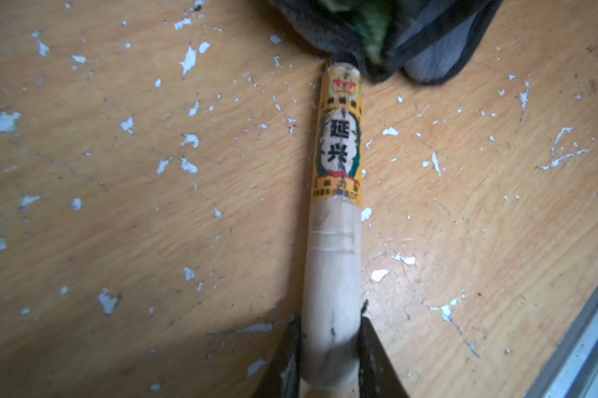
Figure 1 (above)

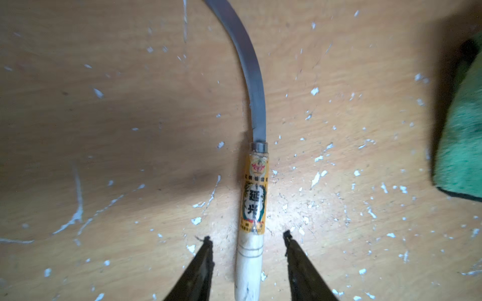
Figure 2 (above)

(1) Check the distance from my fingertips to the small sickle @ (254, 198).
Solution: That's about 0.051 m.
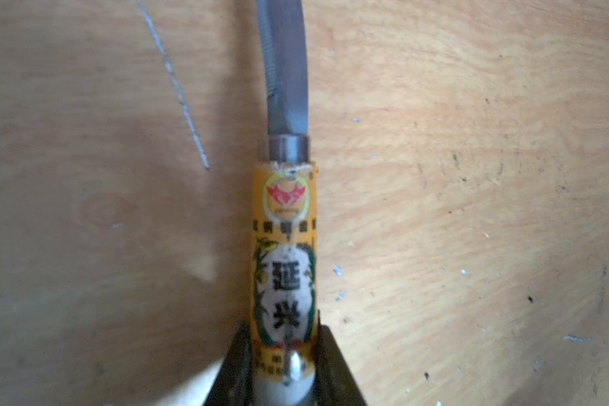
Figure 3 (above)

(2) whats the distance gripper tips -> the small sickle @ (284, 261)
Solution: It's 0.037 m.
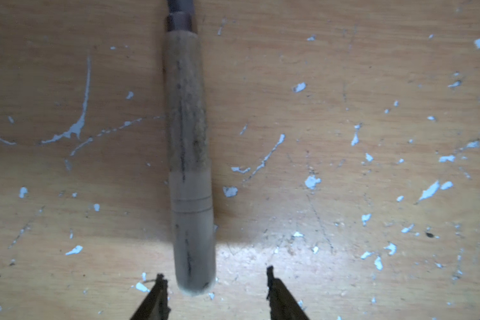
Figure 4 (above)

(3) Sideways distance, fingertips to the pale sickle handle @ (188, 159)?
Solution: Estimate: 0.013 m left.
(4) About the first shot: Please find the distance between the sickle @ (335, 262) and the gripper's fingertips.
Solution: Something like 0.029 m.
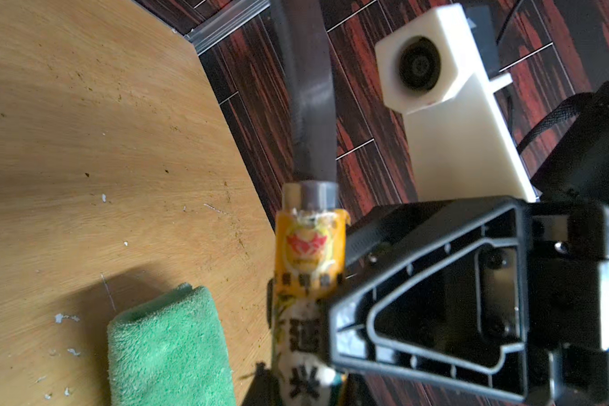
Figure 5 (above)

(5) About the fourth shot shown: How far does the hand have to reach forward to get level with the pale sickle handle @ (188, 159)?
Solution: Roughly 0.040 m.
